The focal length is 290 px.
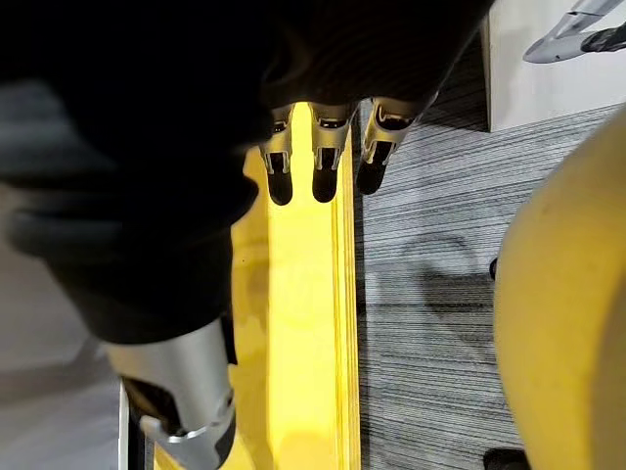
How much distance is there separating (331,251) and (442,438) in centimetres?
43.3

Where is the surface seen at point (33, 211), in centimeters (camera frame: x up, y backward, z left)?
(0.6, -4.9, 4.5)

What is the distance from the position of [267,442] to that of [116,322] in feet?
1.856

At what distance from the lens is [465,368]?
0.567 meters

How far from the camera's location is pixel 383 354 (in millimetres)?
645

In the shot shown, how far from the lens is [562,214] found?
131 mm

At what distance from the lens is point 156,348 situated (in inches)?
2.53

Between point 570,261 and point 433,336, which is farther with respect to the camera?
point 433,336

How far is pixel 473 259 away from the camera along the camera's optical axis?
1.848 ft

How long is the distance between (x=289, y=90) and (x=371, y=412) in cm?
71.9

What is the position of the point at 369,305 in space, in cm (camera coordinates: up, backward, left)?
(-13.6, -67.2, -14.7)

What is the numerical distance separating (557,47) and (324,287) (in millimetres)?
444

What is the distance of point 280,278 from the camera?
538 mm

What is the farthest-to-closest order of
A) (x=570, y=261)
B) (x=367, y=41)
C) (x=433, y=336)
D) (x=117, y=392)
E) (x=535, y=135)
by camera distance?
(x=117, y=392) → (x=433, y=336) → (x=535, y=135) → (x=570, y=261) → (x=367, y=41)

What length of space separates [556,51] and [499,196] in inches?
8.97

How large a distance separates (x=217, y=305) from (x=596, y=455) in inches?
6.33

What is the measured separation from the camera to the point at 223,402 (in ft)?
0.283

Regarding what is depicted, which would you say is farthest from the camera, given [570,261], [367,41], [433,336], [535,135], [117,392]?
[117,392]

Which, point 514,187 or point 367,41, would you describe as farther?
point 514,187

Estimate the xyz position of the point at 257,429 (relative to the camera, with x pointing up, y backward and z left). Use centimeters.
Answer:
(-32.9, -53.2, 8.4)

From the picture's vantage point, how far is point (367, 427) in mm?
647

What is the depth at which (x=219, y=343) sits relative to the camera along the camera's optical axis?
2.97 inches

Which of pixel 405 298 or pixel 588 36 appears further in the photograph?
pixel 405 298
